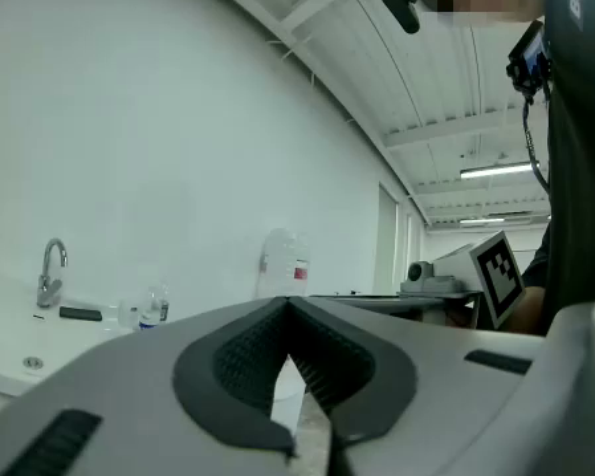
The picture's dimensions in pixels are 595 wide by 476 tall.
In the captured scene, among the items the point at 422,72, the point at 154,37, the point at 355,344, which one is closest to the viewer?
the point at 355,344

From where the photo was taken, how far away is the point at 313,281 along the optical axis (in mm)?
1468

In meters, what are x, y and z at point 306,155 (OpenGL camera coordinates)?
(0.074, 0.613, -1.409)

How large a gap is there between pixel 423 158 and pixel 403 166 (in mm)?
348

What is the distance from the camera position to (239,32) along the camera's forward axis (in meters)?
0.90

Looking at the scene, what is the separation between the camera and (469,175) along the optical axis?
2.09 metres

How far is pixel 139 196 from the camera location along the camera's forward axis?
66.6 cm

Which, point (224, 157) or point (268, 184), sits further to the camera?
point (268, 184)

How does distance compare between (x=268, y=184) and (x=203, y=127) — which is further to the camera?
(x=268, y=184)

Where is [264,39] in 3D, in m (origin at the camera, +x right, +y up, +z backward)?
(-0.240, 1.516, -1.065)

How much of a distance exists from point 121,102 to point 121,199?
430mm

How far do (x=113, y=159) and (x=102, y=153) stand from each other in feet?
0.17

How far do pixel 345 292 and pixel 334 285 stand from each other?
203 mm

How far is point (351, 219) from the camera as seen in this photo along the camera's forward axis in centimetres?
189.1

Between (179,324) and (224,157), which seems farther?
(224,157)

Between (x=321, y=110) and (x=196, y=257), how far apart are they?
157.5 cm

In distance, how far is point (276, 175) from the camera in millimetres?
1194

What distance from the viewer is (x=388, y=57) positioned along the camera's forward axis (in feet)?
3.99

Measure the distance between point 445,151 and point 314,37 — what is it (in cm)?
224.3

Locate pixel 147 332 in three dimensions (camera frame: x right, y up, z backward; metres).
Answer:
(-0.060, -0.041, -0.068)

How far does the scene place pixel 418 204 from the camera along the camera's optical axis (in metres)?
3.60

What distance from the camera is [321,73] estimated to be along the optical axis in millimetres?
1355

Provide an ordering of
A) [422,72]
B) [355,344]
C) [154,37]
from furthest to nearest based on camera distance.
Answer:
[422,72]
[154,37]
[355,344]
